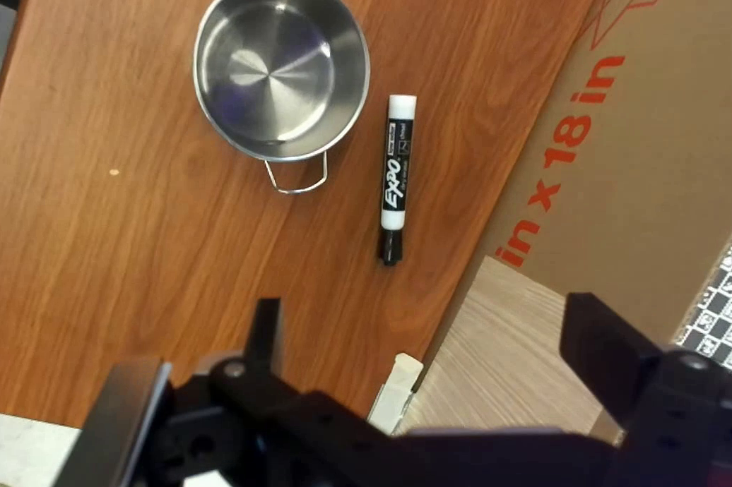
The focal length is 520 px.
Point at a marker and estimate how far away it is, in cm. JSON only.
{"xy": [396, 176], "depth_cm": 35.3}
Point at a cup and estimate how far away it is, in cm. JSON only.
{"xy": [345, 85], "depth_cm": 32.2}
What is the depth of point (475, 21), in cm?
34.9
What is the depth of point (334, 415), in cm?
9.1
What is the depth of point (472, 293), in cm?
40.2
